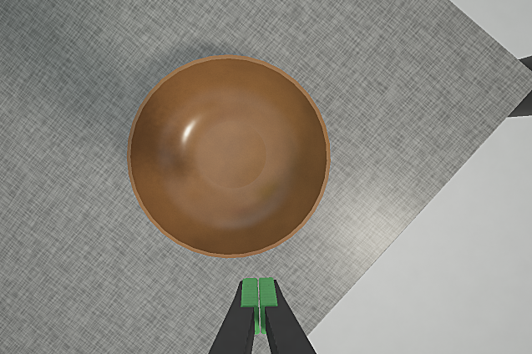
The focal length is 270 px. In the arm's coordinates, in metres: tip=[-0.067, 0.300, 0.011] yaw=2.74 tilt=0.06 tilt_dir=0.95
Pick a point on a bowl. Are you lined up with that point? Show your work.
Bowl: at (228, 156)
Where the gripper would land: (257, 228)
Gap right in the picture ≈ -0.025 m
Gap up in the picture ≈ 0.064 m
Picture right, in the arm's axes = (cos(yaw), sin(yaw)) = (cos(2.74), sin(2.74)) = (-0.920, 0.391)
Picture up, in the arm's axes = (-sin(yaw), cos(yaw)) = (-0.391, -0.920)
Move = gap right × picture right + gap up × picture up = -0.025 × (-0.920, 0.391) + 0.064 × (-0.391, -0.920) = (-0.002, -0.069) m
Goal = tip + move = (-0.067, 0.300) + (-0.002, -0.069) = (-0.069, 0.231) m
Distance to move = √((-0.002)² + (-0.069)²) = 0.069 m
Lined up (within 0.02 m)? 0.069 ≥ 0.02, so no
